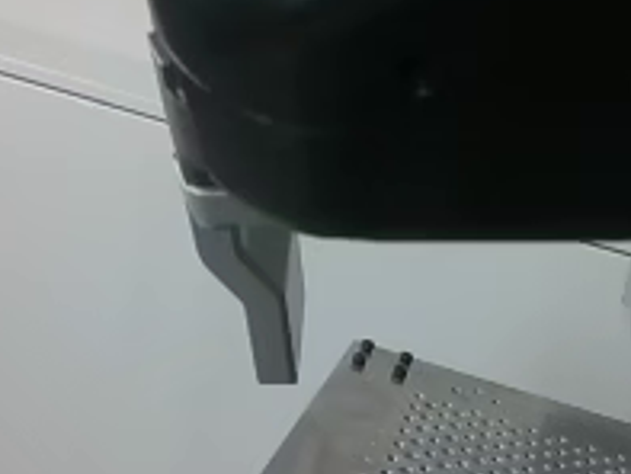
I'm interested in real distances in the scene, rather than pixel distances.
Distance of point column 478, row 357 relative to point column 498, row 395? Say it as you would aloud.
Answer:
four hundred eighty-six millimetres
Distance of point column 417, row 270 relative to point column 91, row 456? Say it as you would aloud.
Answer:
five hundred thirty-four millimetres
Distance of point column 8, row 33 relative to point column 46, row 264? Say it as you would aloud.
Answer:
three hundred twenty-four millimetres
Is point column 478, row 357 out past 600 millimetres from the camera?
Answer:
yes
